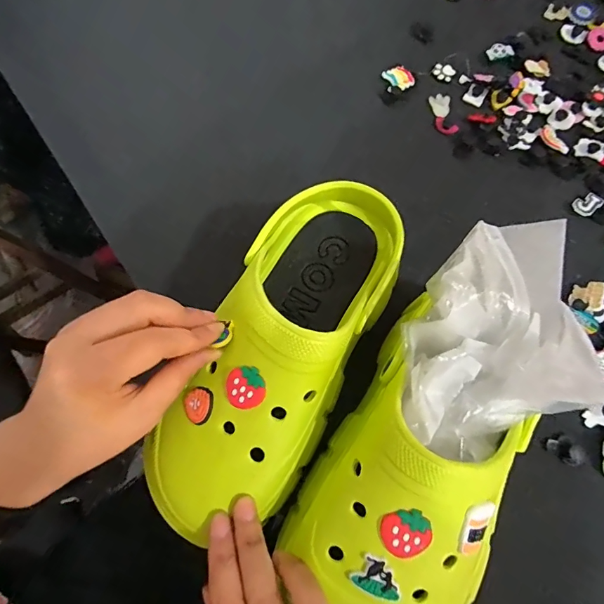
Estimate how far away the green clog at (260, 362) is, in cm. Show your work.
Endpoints: (374, 188), (184, 539)
True size ≈ 26.9 cm
Size in the image = √((374 − 184)² + (539 − 188)²) = 399 px
Focal length ≈ 400 px
Depth = focal length × true size ÷ size in the image = 400 × 26.9 ÷ 399 = 27.0 cm
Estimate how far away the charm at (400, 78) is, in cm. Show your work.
Endpoints: (381, 78), (415, 78)
True size ≈ 3.7 cm
Size in the image = 415 − 381 = 34 px
Depth = focal length × true size ÷ size in the image = 400 × 3.7 ÷ 34 = 43.5 cm
